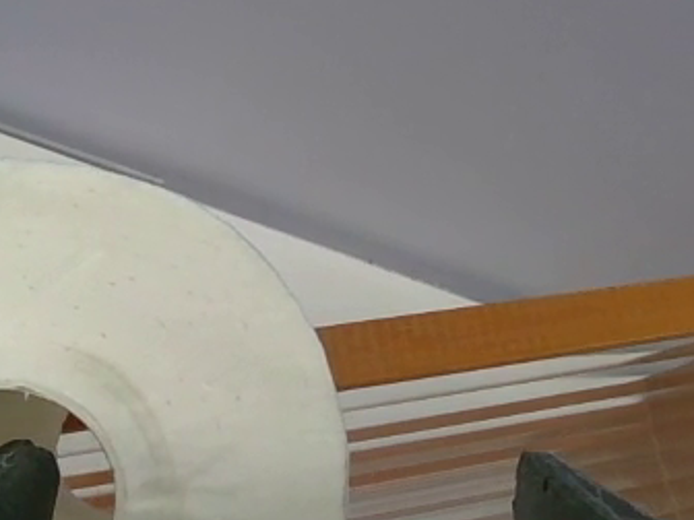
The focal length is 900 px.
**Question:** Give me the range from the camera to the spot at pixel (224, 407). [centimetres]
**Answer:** 13.6 cm.

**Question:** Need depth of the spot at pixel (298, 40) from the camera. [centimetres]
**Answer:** 47.8 cm.

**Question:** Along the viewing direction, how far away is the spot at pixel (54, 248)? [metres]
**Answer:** 0.135 m.

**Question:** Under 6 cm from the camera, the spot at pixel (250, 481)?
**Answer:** No.

